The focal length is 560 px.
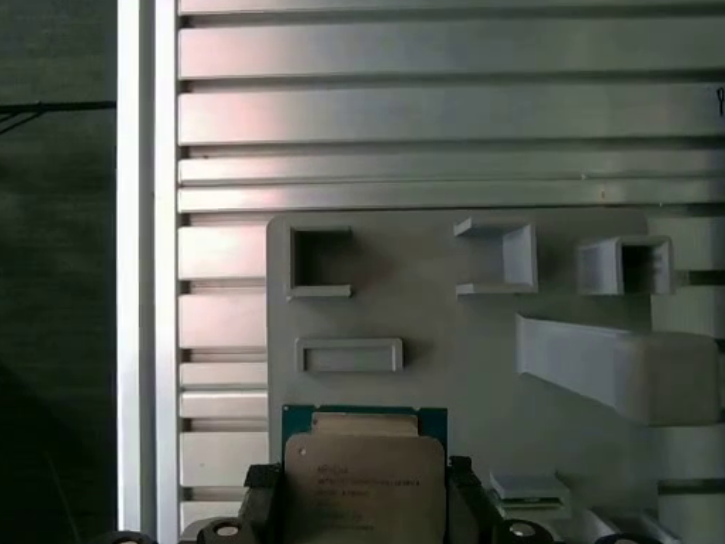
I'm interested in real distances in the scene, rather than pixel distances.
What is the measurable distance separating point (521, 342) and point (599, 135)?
131mm

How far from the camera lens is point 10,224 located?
1159 mm

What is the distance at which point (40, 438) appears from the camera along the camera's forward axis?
1135mm

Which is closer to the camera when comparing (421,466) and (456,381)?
(421,466)

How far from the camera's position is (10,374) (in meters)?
1.14

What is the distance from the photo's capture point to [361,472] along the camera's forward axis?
150 mm

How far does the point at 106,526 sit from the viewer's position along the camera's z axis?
1143mm

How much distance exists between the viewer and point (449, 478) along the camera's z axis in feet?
0.49

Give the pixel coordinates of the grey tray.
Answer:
[443, 344]

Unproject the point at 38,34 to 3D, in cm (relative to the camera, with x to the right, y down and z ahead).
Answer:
(-71.4, -52.4, 118.2)

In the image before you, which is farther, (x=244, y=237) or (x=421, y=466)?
(x=244, y=237)

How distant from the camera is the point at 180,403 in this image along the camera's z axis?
1.058 ft

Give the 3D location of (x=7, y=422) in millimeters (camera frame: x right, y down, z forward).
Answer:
(-746, 318, 1133)

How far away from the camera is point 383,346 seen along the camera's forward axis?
31.0 cm

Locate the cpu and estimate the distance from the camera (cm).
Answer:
(364, 496), 14.9 cm

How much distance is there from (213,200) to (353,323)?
0.11 m

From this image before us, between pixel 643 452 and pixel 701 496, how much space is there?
0.05 meters

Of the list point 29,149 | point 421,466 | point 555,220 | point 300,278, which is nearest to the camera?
point 421,466

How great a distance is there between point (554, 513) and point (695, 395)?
0.469ft
